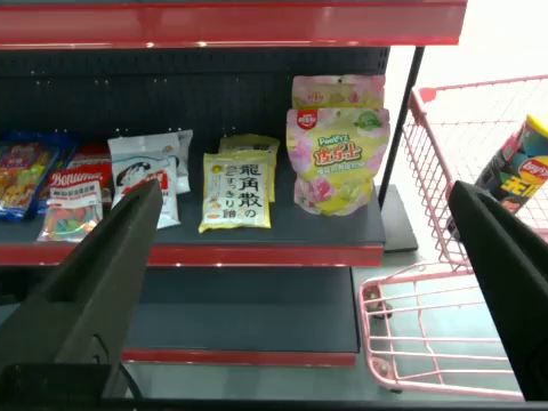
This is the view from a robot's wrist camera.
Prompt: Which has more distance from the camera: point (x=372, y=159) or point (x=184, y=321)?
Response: point (x=184, y=321)

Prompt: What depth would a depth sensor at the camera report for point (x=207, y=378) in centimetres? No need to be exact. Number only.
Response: 99

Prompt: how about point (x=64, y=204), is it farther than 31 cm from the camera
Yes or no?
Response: yes

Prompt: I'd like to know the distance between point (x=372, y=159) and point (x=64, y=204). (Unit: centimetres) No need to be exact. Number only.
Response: 58

